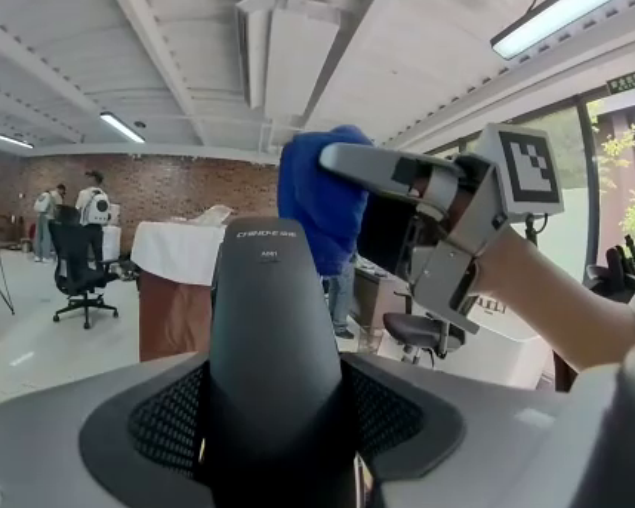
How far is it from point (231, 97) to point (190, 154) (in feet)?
5.688

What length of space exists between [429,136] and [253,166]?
9.888ft

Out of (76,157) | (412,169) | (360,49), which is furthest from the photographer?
(76,157)

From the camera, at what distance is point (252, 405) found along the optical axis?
0.082 meters

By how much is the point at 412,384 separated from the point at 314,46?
2.075 metres

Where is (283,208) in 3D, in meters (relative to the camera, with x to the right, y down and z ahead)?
(-0.026, -0.036, 0.173)

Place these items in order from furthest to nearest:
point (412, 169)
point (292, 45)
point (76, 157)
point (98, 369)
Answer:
point (76, 157) > point (292, 45) > point (98, 369) > point (412, 169)

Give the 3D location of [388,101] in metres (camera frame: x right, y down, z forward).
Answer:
(0.952, -1.883, 2.490)

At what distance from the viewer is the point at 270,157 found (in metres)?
4.034

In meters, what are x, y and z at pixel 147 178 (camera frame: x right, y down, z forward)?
(-3.176, -1.461, 3.349)

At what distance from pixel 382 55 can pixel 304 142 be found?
2438mm

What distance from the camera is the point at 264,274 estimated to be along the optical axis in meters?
0.110

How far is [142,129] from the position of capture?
9.298 feet

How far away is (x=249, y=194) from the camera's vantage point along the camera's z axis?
3970 millimetres

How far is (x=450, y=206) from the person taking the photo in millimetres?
142

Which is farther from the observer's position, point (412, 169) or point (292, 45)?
point (292, 45)

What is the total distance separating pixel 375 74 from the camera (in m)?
2.013

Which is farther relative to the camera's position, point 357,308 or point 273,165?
point 273,165

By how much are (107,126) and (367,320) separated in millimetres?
5131

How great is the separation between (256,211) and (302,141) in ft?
13.391

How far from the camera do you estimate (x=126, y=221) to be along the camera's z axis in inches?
128.18

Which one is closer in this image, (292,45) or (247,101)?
(292,45)

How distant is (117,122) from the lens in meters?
2.036
